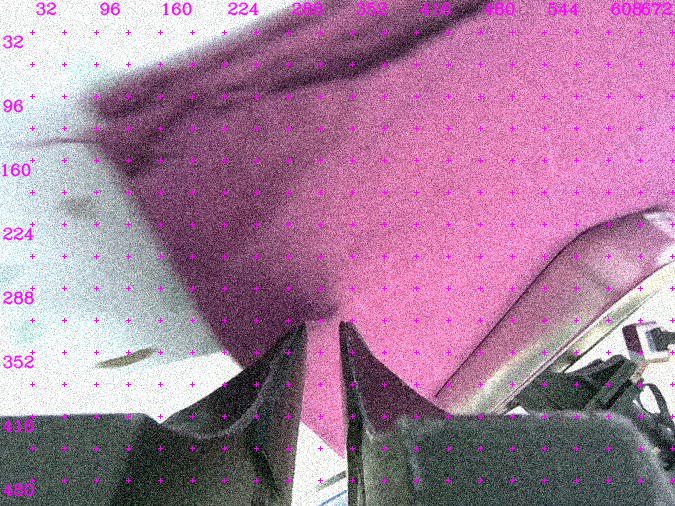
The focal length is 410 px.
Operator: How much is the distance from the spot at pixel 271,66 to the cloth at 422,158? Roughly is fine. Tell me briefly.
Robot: About 6 centimeters.
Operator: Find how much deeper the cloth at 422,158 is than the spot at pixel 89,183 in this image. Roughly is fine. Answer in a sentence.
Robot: It's 5 centimeters farther away.
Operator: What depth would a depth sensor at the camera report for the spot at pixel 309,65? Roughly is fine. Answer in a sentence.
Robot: It's 8 centimeters away.
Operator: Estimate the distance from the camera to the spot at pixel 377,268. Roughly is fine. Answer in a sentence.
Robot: It's about 15 centimeters away.
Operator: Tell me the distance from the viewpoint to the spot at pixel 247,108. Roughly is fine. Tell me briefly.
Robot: Estimated at 8 centimeters.
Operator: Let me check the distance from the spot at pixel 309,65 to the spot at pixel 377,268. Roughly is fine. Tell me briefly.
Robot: ~8 centimeters
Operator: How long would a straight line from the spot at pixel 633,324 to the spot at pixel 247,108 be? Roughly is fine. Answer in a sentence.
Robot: The distance is about 49 centimeters.
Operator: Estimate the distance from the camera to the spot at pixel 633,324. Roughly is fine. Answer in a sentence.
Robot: The camera is 43 centimeters from the spot at pixel 633,324.
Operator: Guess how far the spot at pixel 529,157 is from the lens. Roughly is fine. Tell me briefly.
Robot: 16 centimeters.
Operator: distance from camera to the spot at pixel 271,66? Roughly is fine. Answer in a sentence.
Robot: It's 7 centimeters away.
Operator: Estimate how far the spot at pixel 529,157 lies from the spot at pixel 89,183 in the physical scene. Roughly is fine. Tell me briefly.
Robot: Straight line: 14 centimeters.
